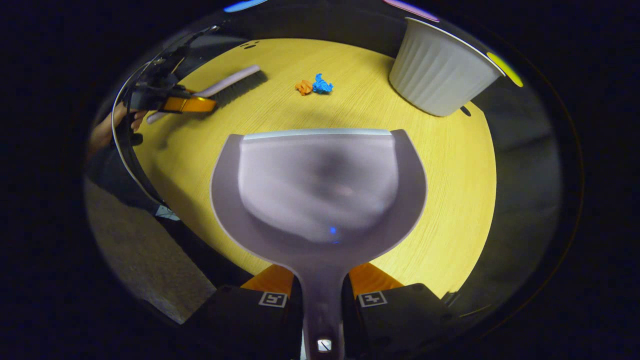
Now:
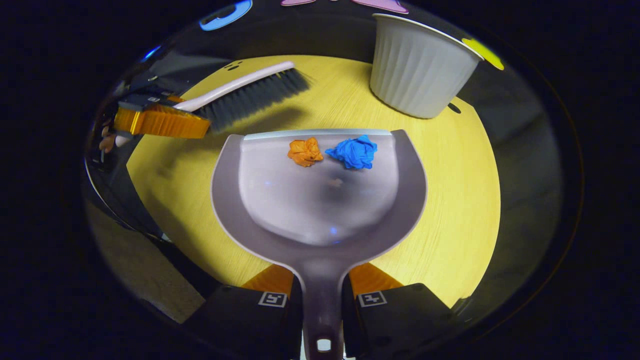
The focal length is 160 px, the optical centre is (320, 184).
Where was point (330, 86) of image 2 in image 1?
[349, 74]
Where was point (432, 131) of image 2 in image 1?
[442, 129]
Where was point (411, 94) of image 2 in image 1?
[428, 92]
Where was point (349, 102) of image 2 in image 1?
[367, 91]
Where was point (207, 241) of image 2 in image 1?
hidden
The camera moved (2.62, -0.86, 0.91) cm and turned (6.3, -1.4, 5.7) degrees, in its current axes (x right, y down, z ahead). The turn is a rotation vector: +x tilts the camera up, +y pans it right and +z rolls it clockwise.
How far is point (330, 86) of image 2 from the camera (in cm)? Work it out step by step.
Match in image 1: (349, 74)
Lens distortion: too large to triangulate
Estimated depth ≈ 31.4 cm
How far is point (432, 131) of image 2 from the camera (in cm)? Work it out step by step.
Match in image 1: (442, 129)
Lens distortion: too large to triangulate
Estimated depth ≈ 25.2 cm
